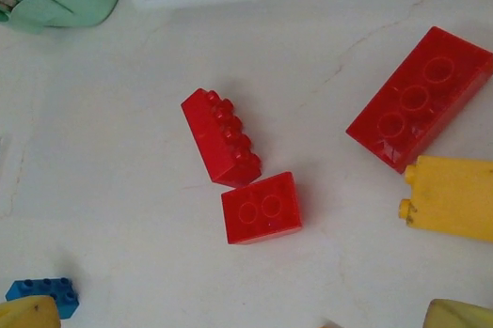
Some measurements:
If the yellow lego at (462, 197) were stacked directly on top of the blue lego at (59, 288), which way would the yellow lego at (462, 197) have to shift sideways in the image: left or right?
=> Left.
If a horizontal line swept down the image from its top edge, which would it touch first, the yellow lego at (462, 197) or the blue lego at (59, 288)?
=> The yellow lego.
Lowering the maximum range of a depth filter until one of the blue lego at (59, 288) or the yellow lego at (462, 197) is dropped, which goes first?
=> The blue lego.
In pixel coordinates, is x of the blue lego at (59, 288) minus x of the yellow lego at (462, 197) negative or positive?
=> Negative.
